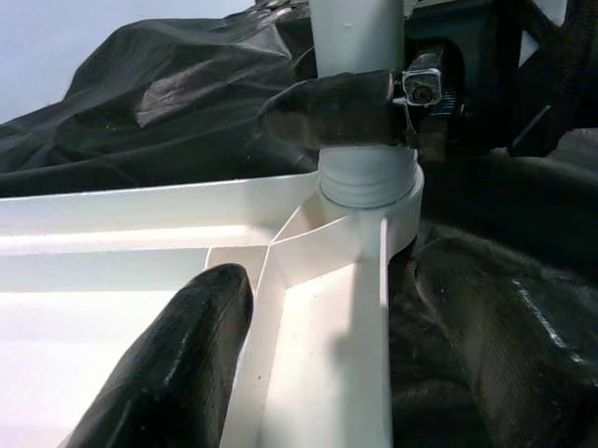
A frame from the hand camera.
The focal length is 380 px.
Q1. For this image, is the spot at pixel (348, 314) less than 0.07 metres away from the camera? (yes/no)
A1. no

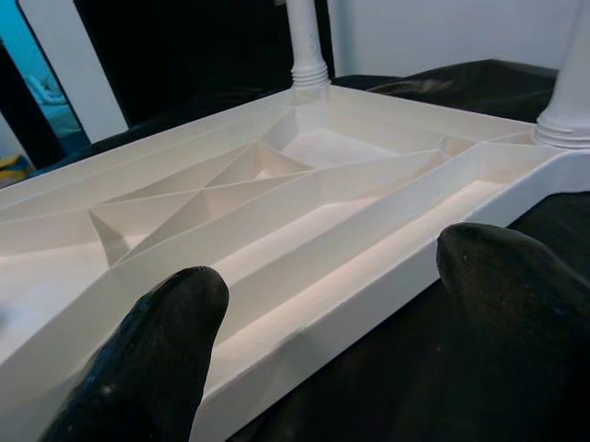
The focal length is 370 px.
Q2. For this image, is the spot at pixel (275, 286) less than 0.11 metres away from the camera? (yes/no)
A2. no

